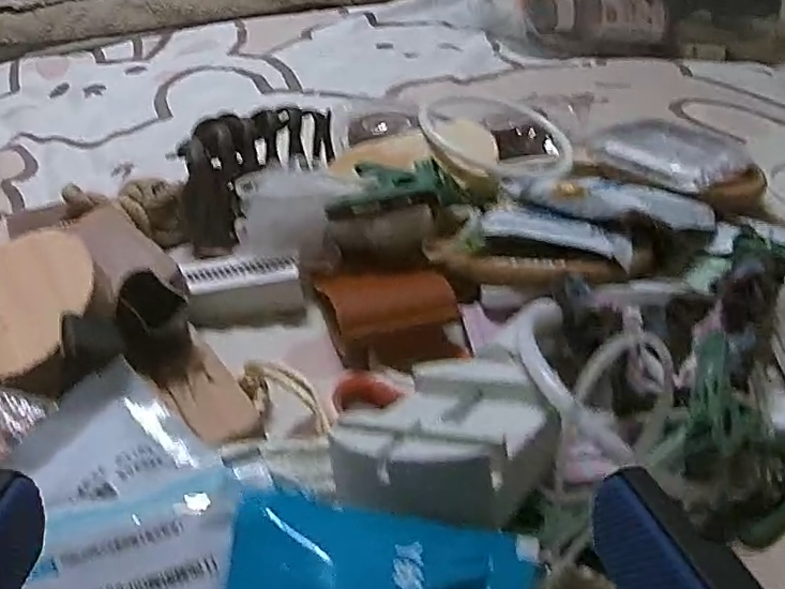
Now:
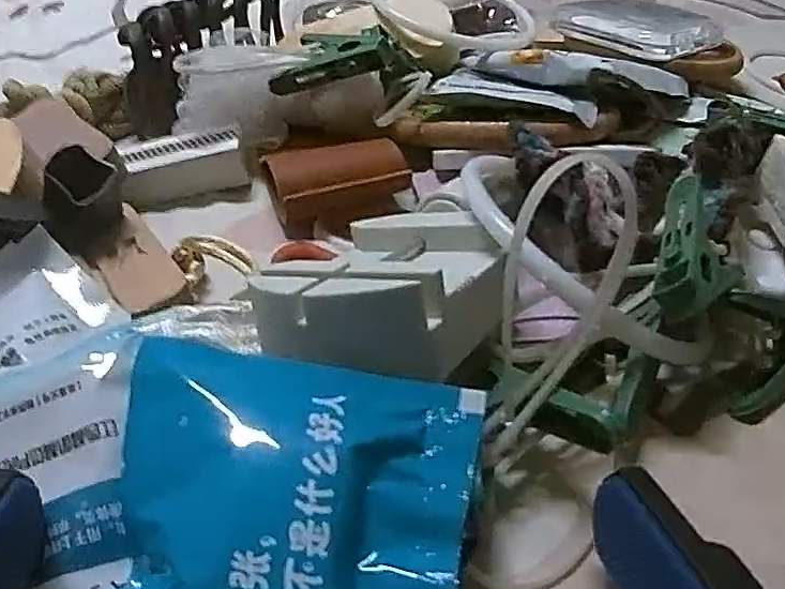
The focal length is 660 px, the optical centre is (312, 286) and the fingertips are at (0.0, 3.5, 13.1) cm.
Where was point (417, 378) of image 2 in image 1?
[478, 526]
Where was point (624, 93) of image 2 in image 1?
[657, 233]
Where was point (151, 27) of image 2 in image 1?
[210, 142]
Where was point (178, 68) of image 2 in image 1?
[238, 190]
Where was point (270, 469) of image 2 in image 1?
out of view
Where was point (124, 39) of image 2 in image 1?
[183, 152]
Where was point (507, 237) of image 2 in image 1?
[562, 402]
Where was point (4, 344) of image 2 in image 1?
[96, 475]
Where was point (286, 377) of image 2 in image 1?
[371, 527]
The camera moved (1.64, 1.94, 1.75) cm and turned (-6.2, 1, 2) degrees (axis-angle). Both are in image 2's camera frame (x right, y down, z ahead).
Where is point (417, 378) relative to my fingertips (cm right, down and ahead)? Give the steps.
In image 1: (478, 526)
Lens distortion: too large to triangulate
Depth ≈ 12.6 cm
Right of the camera = (x − centre x) × depth / focal length = (417 − 312) × 12.6 / 660 = 2.0 cm
Down from the camera = (y − centre y) × depth / focal length = (378 − 286) × 12.6 / 660 = 1.8 cm
Offset = (right, down, depth) − fingertips = (2.0, 1.8, 12.6) − (0.0, 3.5, 13.1) = (2.0, -1.7, -0.5) cm
Is that point where the fingertips would close? maybe
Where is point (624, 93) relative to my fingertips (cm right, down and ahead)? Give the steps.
In image 1: (657, 233)
Lens distortion: too large to triangulate
Depth ≈ 22.2 cm
Right of the camera ≈ 11.8 cm
Down from the camera ≈ -7.3 cm
Offset = (right, down, depth) − fingertips = (11.8, -7.3, 22.2) − (0.0, 3.5, 13.1) = (11.8, -10.8, 9.1) cm
Is that point where the fingertips would close? no
